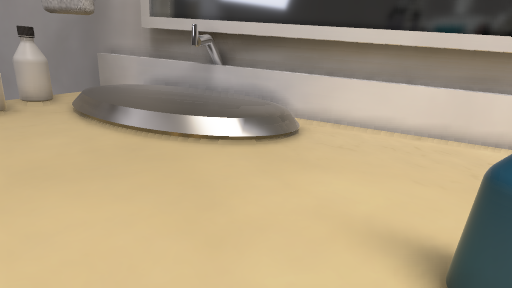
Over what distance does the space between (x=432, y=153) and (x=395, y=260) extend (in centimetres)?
40.3

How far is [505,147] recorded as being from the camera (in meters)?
0.64

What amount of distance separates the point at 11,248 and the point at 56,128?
0.36 m

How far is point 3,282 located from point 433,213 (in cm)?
41.4

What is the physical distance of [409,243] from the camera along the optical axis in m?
0.27

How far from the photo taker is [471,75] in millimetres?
663

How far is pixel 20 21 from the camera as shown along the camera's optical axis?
1.06 meters

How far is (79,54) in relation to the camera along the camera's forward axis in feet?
3.34

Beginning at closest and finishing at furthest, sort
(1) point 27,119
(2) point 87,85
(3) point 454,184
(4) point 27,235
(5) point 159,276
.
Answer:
(5) point 159,276
(4) point 27,235
(3) point 454,184
(1) point 27,119
(2) point 87,85

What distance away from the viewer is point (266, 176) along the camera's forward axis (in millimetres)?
391

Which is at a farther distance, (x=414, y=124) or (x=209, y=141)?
(x=414, y=124)

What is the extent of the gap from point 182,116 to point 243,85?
1.031ft

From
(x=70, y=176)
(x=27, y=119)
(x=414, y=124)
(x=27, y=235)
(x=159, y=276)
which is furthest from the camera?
(x=414, y=124)

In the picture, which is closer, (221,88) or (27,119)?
(27,119)

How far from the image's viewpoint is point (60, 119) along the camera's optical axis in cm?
57.4

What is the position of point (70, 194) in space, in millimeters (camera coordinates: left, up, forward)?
(206, -56, 305)

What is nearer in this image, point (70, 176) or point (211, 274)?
point (211, 274)

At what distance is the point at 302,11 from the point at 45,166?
2.056 ft

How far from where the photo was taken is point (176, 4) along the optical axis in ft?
2.58

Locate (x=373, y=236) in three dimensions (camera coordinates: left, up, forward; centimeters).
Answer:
(-11.8, -9.3, 27.7)

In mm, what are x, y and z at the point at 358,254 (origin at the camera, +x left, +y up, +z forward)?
(-93, -100, 249)

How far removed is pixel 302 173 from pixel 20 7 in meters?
1.28

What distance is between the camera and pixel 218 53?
2.661 feet
